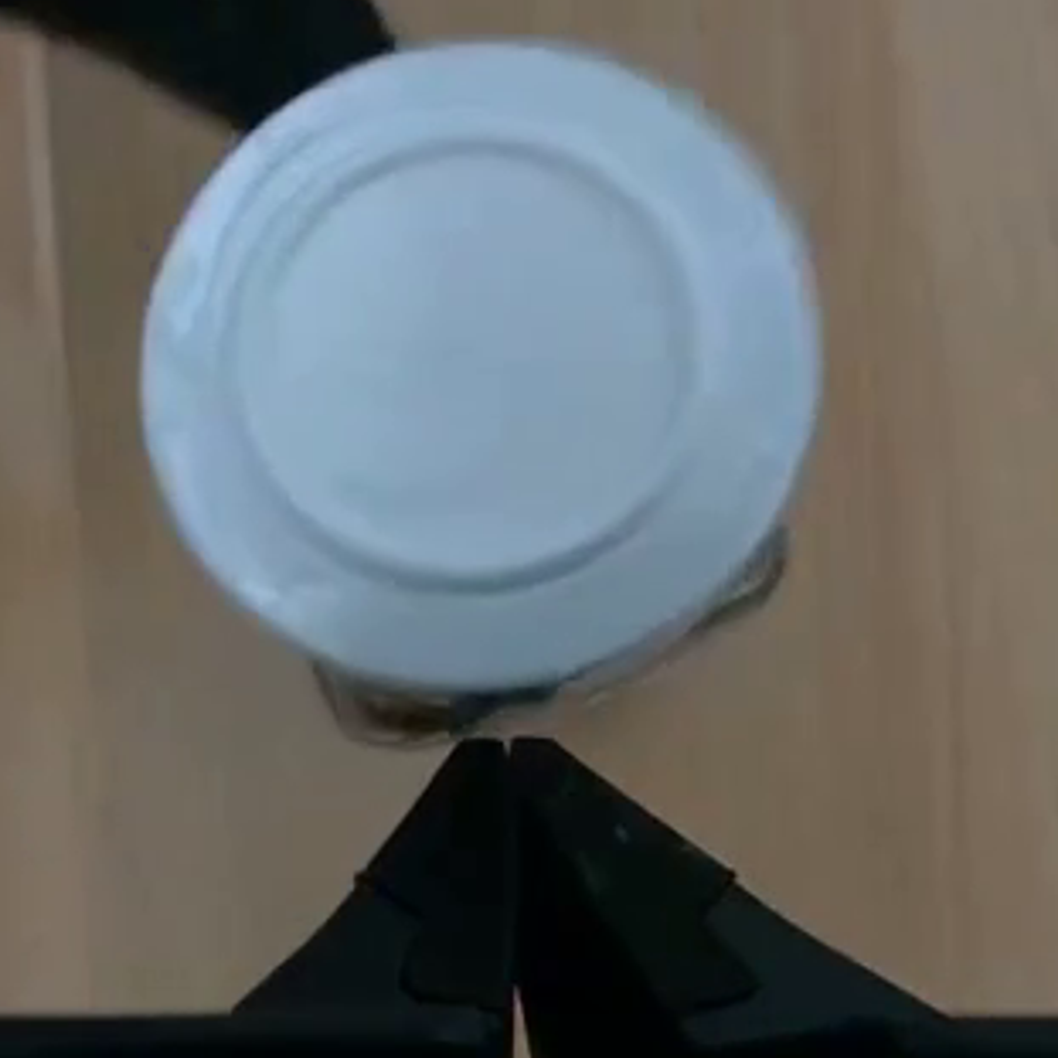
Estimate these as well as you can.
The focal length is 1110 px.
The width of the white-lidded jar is 5 cm.
